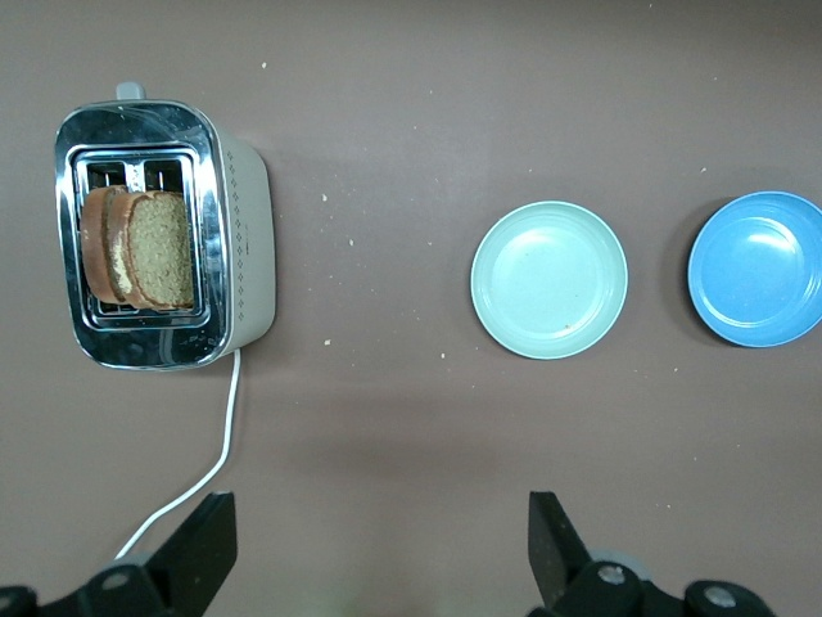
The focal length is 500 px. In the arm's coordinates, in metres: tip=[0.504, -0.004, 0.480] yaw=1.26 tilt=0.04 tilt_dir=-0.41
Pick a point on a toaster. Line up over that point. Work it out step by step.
Toaster: pixel (138, 142)
Spot straight below the gripper: (408, 313)
Error right in the picture ≈ -0.238 m
Error up in the picture ≈ 0.185 m
Picture right, in the arm's axes = (cos(yaw), sin(yaw)) = (cos(1.26), sin(1.26)) = (0.306, 0.952)
Picture up, in the arm's axes = (-sin(yaw), cos(yaw)) = (-0.952, 0.306)
Move = error right × picture right + error up × picture up = -0.238 × (0.306, 0.952) + 0.185 × (-0.952, 0.306) = (-0.249, -0.170) m
Target = tip + move = (0.504, -0.004) + (-0.249, -0.170) = (0.255, -0.174) m
Distance to move = √((-0.249)² + (-0.170)²) = 0.301 m
Lined up to begin with (within 0.02 m)? 0.301 ≥ 0.02, so no
